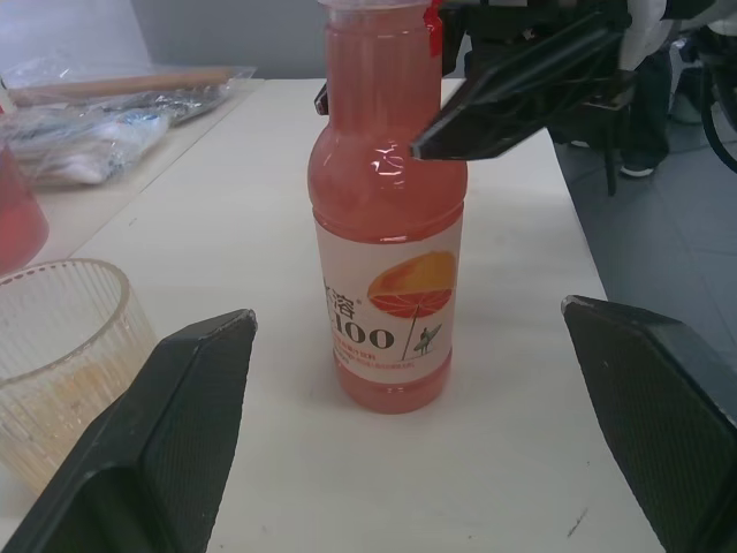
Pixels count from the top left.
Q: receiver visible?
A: No
